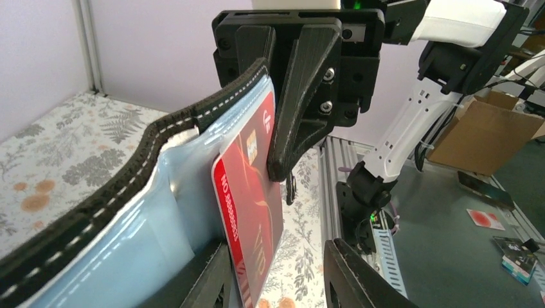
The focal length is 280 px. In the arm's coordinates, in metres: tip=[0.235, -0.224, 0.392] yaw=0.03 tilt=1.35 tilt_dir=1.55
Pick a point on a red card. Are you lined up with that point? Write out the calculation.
Red card: at (249, 196)
Spot straight below the gripper: (264, 290)
Gap right in the picture ≈ -0.014 m
Gap up in the picture ≈ 0.012 m
Picture right, in the arm's axes = (cos(yaw), sin(yaw)) = (cos(0.03), sin(0.03)) = (1.000, 0.030)
Picture up, in the arm's axes = (-sin(yaw), cos(yaw)) = (-0.030, 1.000)
Move = gap right × picture right + gap up × picture up = -0.014 × (1.000, 0.030) + 0.012 × (-0.030, 1.000) = (-0.014, 0.012) m
Target = tip + move = (0.235, -0.224) + (-0.014, 0.012) = (0.221, -0.212) m
Distance to move = √((-0.014)² + 0.012²) = 0.018 m
Lined up (within 0.02 m)? 0.018 < 0.02, so yes
